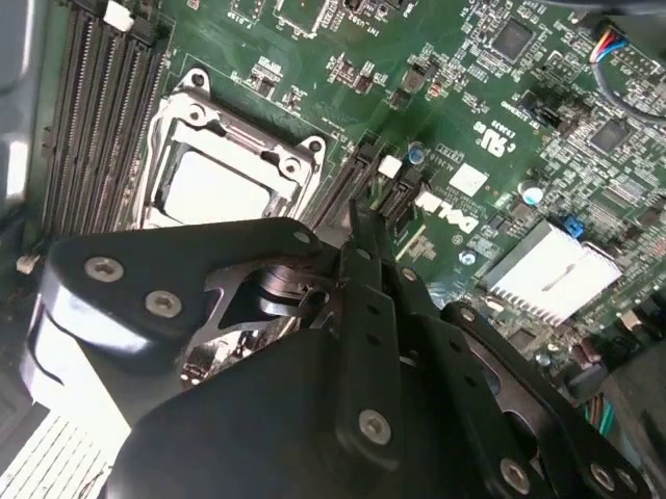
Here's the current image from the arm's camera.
The nearer to the camera, of the point at 143,219 and the point at 228,106, is the point at 228,106.
Of the point at 85,201 and the point at 383,71, the one in front from the camera's view is the point at 383,71.
Measured in 3D, the distance from the point at 383,71 to the point at 484,135 is 50 mm.
The depth of the point at 484,135 exceeds that of the point at 464,345 by 75 mm.
As far as I can tell, the point at 583,185 is 181 mm from the camera.
